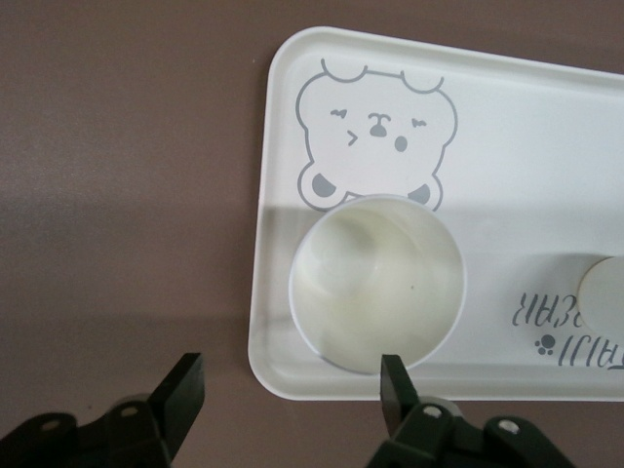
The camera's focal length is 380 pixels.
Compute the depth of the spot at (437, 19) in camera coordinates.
In camera coordinates, the spot at (437, 19) has a depth of 0.235 meters.
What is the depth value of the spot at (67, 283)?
The distance between the camera and the spot at (67, 283) comes out to 0.218 meters.
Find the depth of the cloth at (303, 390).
This photo doesn't show any cloth.
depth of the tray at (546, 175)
The camera sees the tray at (546, 175) at a depth of 0.253 meters.
